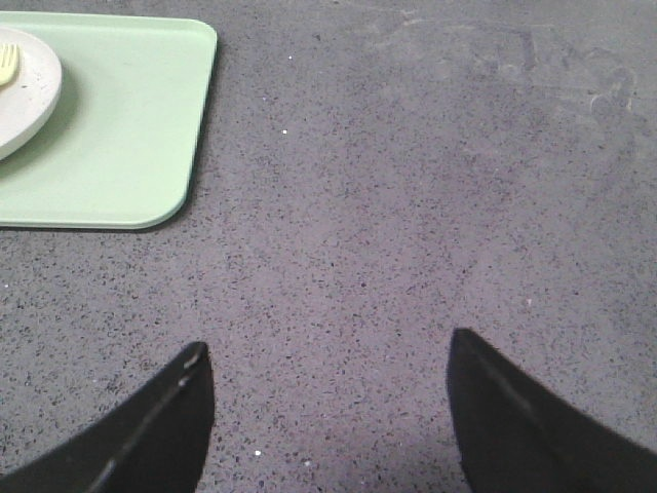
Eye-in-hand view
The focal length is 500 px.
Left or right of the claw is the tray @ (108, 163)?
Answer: My answer: left.
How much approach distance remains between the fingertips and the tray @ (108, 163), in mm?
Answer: Approximately 298 mm.
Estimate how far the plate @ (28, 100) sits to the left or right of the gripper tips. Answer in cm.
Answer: Should be 26.2 cm left.
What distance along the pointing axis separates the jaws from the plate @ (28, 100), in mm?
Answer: Roughly 353 mm ahead of the tips.
